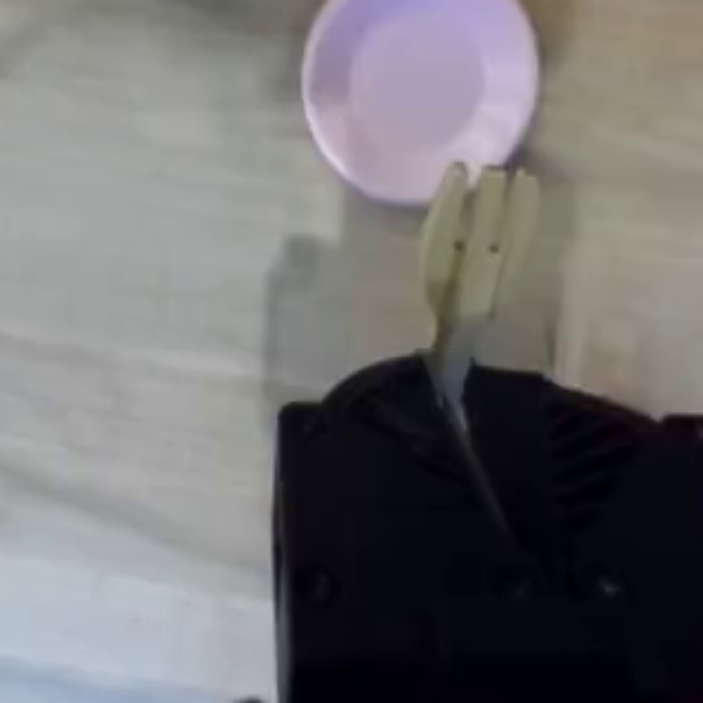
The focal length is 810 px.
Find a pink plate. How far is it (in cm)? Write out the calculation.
Position in the image: (418, 58)
Edge pixels: (310, 130), (526, 16)
Size in the image = √((526 − 310)² + (130 − 16)²) = 244 px
Physical size ≈ 8.0 cm
Depth = focal length × physical size ÷ size in the image = 810 × 8.0 ÷ 244 = 26.6 cm
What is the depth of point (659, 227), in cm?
29.4
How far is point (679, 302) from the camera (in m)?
0.300
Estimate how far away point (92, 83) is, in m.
0.287
